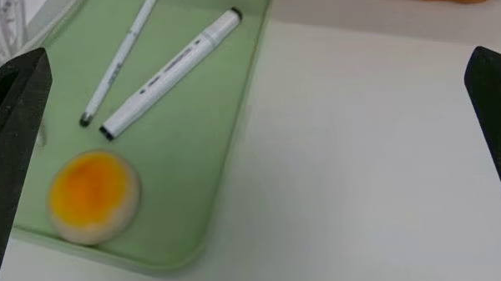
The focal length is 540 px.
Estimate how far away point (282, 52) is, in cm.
43.2
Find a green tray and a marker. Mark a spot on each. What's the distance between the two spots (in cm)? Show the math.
Green tray: pixel (174, 144), depth ≈ 40.9 cm
Marker: pixel (203, 44), depth ≈ 43.0 cm
Gap in the image plane ≈ 8.0 cm
Depth gap = 43.0 − 40.9 = 2.1 cm
Straight-line distance = √(gap in the image plane² + depth gap²) = √(8.0² + 2.1²) = 8.3 cm
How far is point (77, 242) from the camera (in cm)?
37.4
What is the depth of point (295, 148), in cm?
39.4
